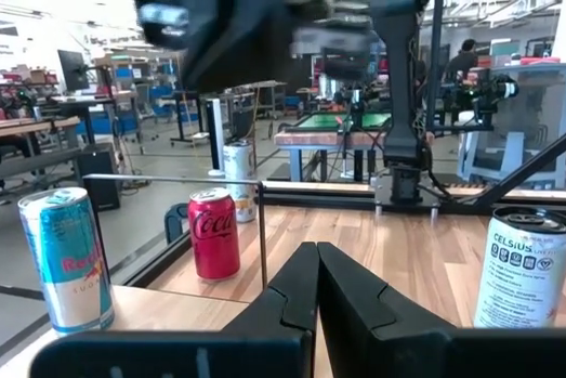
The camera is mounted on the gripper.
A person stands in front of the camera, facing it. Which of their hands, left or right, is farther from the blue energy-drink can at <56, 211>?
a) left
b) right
a
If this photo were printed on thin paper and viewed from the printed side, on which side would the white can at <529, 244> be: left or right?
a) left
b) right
b
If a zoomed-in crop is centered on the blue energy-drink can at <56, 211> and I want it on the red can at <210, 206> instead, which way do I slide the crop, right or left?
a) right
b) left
a
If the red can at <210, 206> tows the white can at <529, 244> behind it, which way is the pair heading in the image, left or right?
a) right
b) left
b
